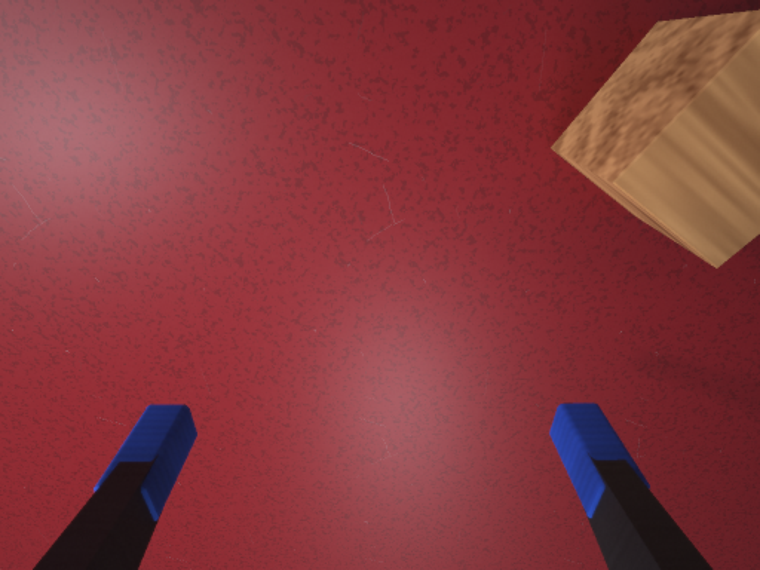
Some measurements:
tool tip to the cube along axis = 50 mm
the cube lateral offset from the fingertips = 85 mm to the right
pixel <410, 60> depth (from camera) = 148 mm
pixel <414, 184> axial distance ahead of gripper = 103 mm
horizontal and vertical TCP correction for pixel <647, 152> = 78 mm to the right / 50 mm up
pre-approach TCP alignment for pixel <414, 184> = 17 mm to the right / 27 mm up
